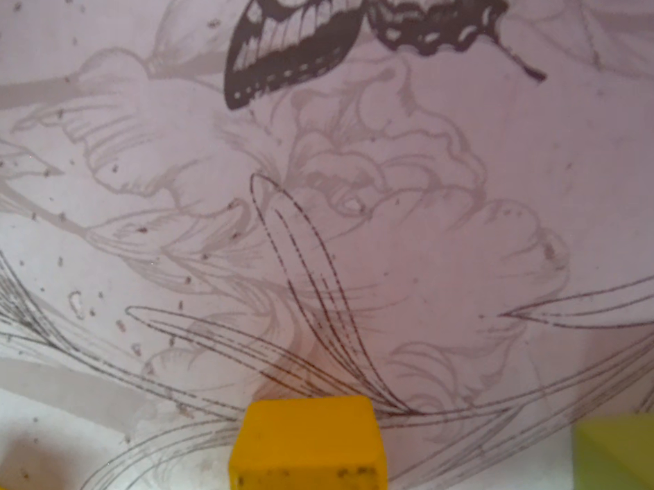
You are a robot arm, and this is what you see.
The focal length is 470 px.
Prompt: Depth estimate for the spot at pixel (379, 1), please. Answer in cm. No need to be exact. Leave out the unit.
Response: 11

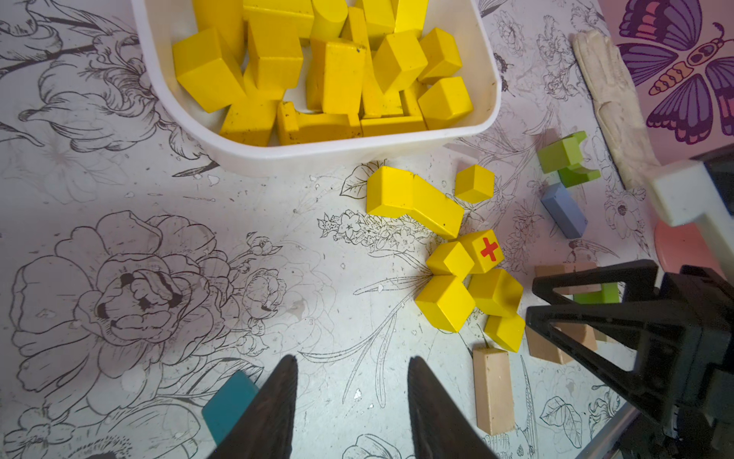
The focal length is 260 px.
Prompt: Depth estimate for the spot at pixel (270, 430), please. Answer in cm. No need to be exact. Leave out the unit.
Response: 7

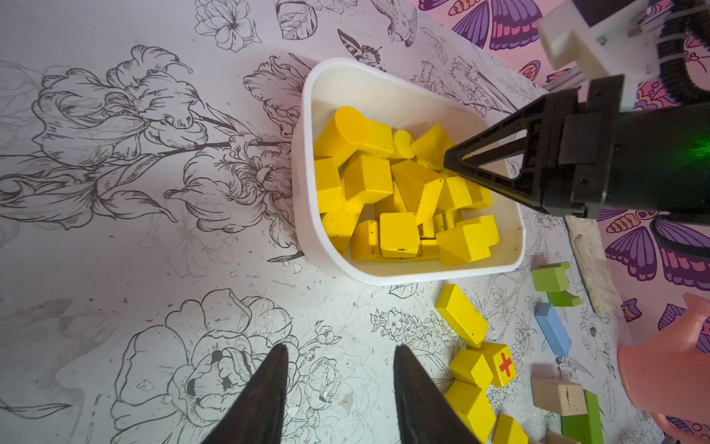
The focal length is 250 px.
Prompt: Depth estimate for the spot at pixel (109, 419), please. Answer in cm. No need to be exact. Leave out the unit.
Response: 13

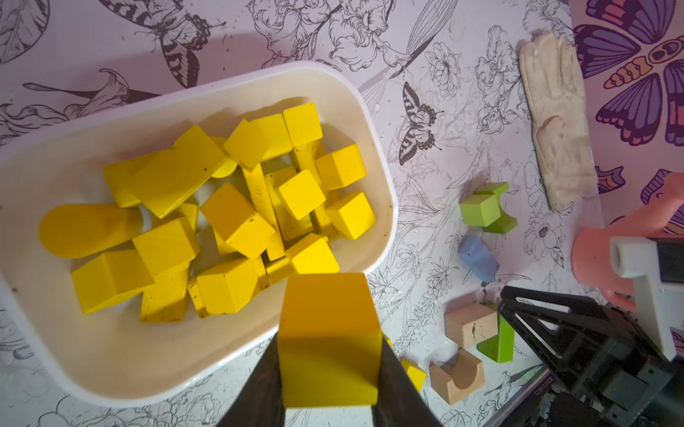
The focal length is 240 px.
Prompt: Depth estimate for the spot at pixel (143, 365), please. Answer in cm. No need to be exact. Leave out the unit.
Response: 16

